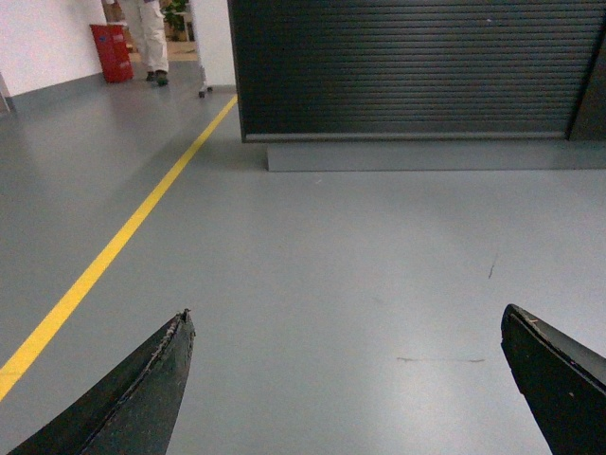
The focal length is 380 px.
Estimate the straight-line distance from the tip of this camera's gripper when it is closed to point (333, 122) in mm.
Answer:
1493

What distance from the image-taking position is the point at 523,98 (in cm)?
146.2

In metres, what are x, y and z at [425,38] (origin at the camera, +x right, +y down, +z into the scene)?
(0.407, -0.708, 1.364)

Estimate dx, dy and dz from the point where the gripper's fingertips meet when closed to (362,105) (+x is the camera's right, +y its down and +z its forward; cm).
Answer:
(18.4, -52.5, 138.1)

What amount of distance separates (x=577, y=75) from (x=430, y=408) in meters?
1.405

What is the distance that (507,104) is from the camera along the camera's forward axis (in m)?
1.474

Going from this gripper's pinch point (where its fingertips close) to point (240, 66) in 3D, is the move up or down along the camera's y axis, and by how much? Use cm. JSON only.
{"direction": "up", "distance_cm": 64.7}

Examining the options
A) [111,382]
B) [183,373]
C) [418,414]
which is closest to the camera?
[111,382]

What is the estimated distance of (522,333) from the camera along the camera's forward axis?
9.0 cm

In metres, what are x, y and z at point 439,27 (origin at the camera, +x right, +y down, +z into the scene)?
(0.452, -0.739, 1.345)

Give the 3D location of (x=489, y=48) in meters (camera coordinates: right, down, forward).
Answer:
(0.643, -0.678, 1.378)

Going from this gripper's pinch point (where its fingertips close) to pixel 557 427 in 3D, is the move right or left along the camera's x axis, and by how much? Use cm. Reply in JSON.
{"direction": "right", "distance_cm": 4.4}

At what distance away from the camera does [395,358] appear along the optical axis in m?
0.792

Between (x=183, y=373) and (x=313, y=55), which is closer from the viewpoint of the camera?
(x=183, y=373)

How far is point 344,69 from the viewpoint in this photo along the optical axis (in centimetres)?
141.7

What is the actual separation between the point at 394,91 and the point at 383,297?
87.6 cm

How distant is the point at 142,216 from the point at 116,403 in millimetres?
1360

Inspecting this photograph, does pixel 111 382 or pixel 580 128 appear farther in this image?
pixel 580 128

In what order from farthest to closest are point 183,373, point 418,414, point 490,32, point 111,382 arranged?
point 490,32 → point 418,414 → point 183,373 → point 111,382

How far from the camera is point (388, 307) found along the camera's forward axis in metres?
0.920

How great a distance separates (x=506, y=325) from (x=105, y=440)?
3.68 inches

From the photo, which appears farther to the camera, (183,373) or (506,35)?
(506,35)

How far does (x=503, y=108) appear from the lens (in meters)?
1.480

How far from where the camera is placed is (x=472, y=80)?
1.432 metres

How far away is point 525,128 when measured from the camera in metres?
1.517

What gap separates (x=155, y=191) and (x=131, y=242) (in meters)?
0.378
